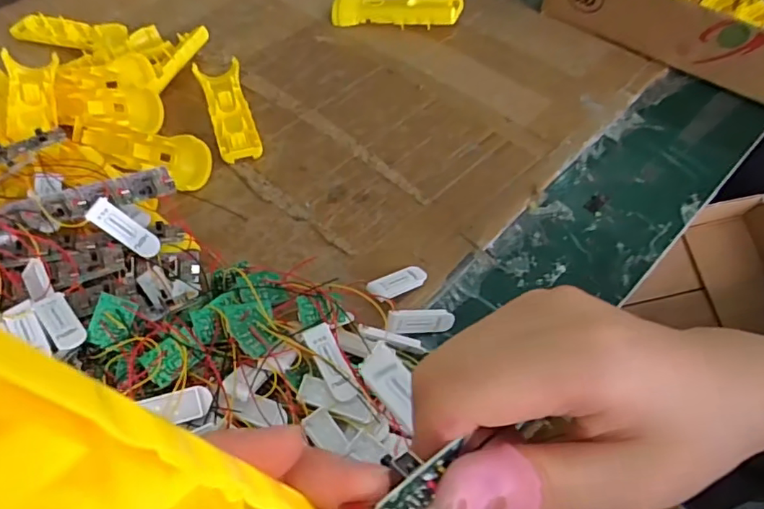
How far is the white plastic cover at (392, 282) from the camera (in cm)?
45.6
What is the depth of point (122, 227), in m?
0.426
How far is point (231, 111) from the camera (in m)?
0.578
